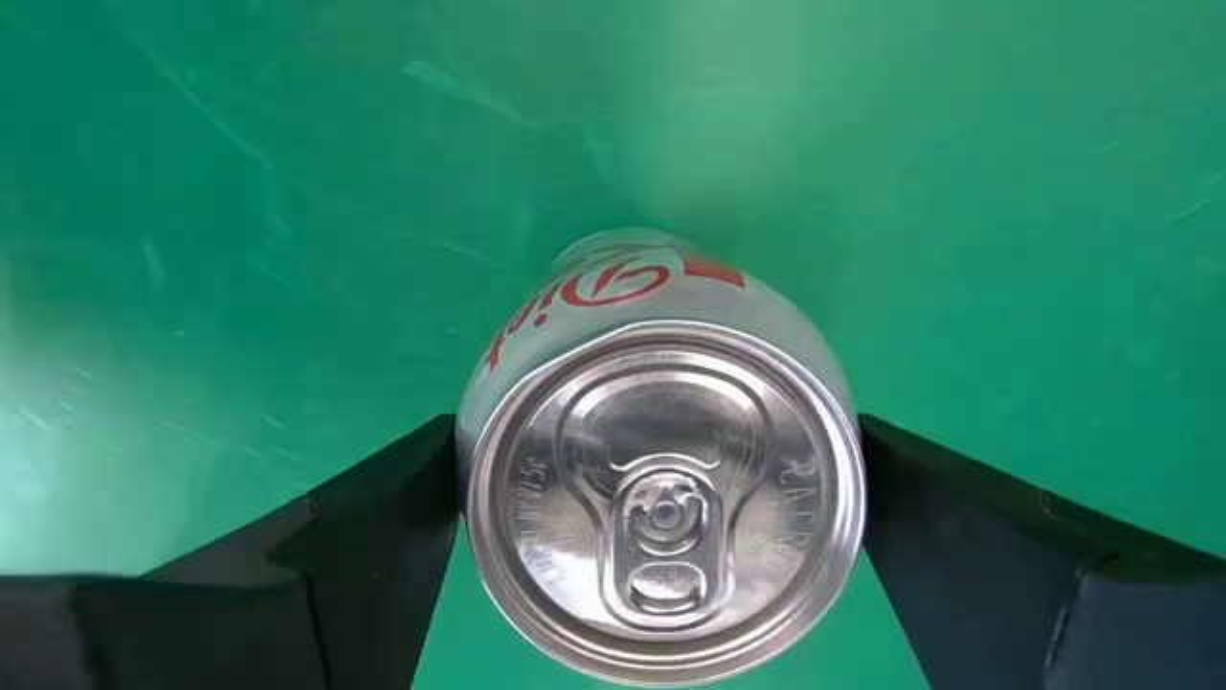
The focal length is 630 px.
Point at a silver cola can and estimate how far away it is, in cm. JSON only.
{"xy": [658, 439], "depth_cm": 8.9}
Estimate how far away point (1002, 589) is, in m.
0.069
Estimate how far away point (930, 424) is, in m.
0.233
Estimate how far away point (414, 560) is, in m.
0.082
